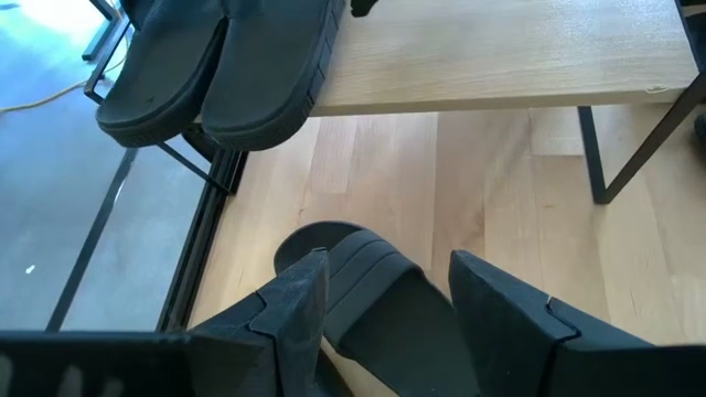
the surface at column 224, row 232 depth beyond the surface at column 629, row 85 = 8 in.
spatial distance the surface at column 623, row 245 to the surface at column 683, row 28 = 7 in.
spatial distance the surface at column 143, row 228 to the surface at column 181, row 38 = 59 in.
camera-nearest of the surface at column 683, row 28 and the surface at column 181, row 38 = The surface at column 683, row 28.
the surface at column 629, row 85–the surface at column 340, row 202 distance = 10 in.
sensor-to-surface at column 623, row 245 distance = 12 in.
